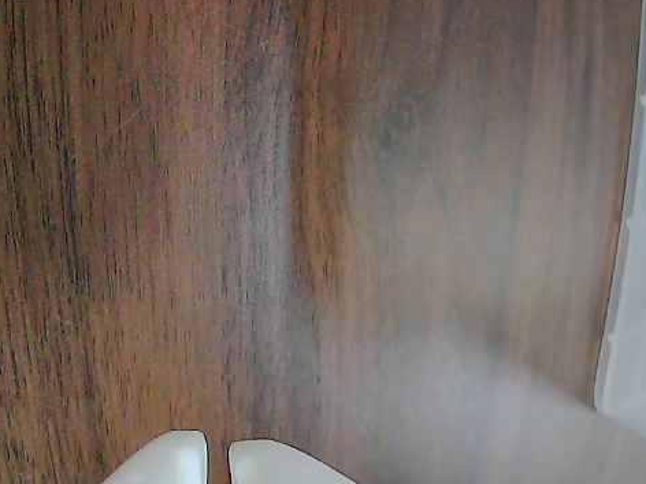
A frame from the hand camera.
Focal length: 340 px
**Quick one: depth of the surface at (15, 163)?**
That's 9.6 centimetres.

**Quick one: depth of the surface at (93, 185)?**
That's 10.4 centimetres.

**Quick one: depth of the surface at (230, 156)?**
That's 11.8 centimetres.

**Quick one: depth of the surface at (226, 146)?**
That's 11.8 centimetres.

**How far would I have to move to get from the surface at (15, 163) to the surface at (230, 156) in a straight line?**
Around 6.2 centimetres.

